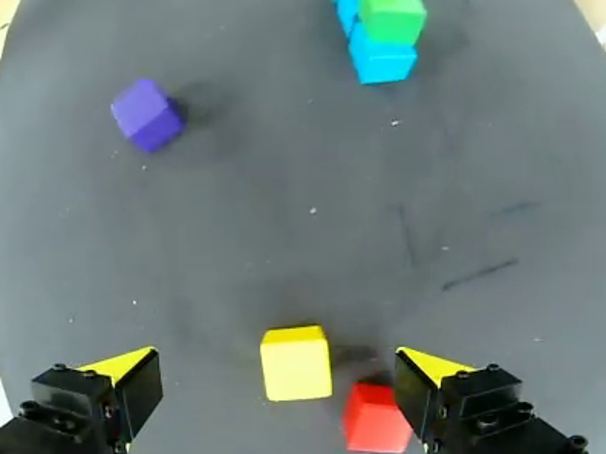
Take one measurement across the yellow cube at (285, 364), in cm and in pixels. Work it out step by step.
Physical size ≈ 3.0 cm
Edges: (263, 367), (327, 360)
Size in the image = √((327 - 263)² + (367 - 360)²) = 64 px
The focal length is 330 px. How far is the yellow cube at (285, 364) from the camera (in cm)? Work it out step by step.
Depth = focal length × physical size / size in the image = 330 × 3.0 / 64 = 15.5 cm
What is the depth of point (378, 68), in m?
0.167
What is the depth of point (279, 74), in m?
0.186
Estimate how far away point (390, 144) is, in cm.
18.0
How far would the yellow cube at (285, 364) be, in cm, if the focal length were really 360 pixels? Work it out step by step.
Depth = focal length × physical size / size in the image = 360 × 3.0 / 64 = 16.9 cm
